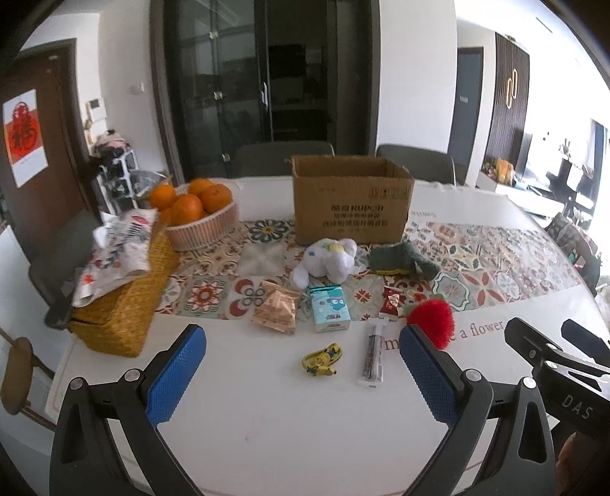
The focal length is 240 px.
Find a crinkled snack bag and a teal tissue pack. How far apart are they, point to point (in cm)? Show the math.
Crinkled snack bag: at (276, 311), depth ~ 33.8 cm
Teal tissue pack: at (329, 308), depth ~ 33.6 cm
Offset in the image plane ~ 7.7 cm
Depth offset = 33.8 - 33.6 = 0.2 cm
Distance = sqrt(offset in the image plane**2 + depth offset**2) = sqrt(7.7**2 + 0.2**2) = 7.7 cm
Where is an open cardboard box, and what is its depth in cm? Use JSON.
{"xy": [350, 203], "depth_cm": 41.9}
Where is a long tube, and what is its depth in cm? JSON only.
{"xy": [373, 356], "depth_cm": 28.6}
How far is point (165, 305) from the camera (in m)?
0.373
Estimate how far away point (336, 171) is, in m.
0.515
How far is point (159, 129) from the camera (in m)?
1.308
